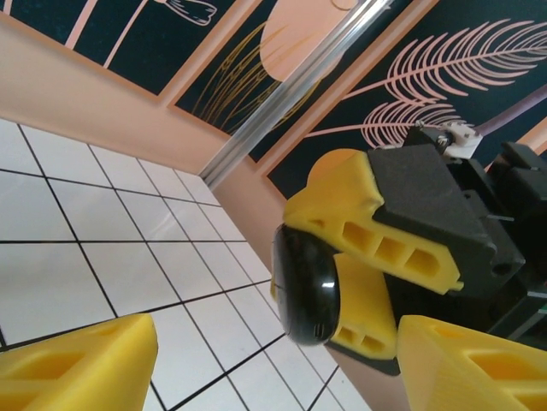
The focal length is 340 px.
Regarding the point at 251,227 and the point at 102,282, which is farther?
the point at 251,227

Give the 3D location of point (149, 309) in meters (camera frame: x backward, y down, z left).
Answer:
(-0.376, 0.114, 0.136)

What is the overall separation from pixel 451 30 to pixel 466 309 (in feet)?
2.365

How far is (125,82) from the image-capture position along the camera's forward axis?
0.525m

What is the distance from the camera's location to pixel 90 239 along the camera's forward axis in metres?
0.384

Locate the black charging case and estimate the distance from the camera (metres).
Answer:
(303, 287), 0.111 metres

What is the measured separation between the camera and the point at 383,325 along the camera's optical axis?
5.99 inches

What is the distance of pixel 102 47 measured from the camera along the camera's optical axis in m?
0.463

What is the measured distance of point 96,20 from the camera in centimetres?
43.1

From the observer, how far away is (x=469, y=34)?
2.149 ft

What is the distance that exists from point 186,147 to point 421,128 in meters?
0.604

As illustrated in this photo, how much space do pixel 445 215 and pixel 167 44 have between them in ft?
1.753

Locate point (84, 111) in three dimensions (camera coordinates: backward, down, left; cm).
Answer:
(-51.7, -14.7, 28.9)

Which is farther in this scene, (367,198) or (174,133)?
(174,133)

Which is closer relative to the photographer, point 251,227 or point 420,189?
point 420,189

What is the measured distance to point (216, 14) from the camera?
20.98 inches

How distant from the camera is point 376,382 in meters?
0.662

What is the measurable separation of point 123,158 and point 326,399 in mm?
509
